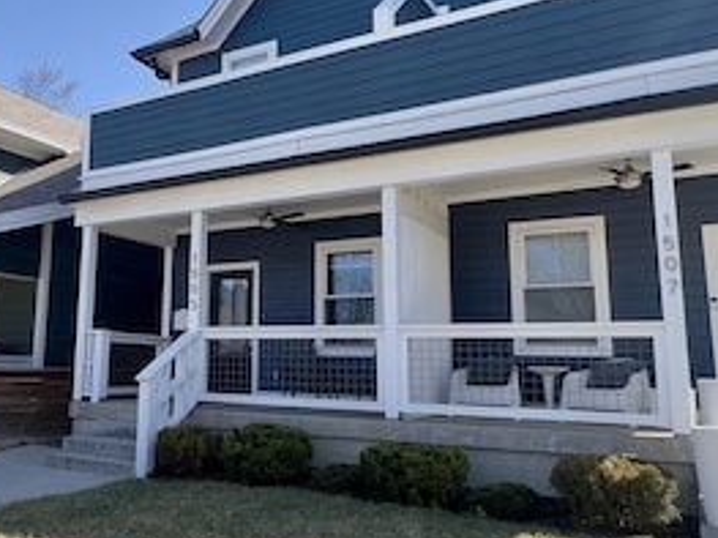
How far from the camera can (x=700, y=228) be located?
9096mm

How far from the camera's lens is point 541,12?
26.4 feet

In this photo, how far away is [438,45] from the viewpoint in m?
8.45

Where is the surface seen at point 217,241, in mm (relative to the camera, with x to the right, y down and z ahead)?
(-2512, -471, 11681)

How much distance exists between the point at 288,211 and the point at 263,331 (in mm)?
2836

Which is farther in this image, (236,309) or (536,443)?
(236,309)

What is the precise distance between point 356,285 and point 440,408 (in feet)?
10.8

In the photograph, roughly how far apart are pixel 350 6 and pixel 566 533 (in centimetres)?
838

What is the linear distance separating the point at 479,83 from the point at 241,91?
10.4ft

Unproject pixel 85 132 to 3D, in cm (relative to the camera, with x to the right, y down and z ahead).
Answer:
(-434, -216, 1030)

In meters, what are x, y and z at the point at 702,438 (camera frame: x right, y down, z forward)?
(2.59, 1.32, 6.12)

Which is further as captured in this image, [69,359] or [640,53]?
[69,359]

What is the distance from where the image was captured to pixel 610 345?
9.15 m

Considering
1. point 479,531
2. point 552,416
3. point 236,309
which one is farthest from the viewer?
point 236,309

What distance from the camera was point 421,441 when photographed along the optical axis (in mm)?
7237

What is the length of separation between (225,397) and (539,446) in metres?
3.93

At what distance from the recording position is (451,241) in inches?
396

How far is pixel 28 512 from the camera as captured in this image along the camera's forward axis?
5984 millimetres

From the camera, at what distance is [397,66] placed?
8598mm

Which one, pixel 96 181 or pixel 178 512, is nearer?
pixel 178 512

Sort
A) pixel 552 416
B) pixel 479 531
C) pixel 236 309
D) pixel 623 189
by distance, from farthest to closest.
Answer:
pixel 236 309 → pixel 623 189 → pixel 552 416 → pixel 479 531

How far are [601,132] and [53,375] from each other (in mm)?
9099

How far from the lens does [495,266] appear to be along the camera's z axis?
984 centimetres
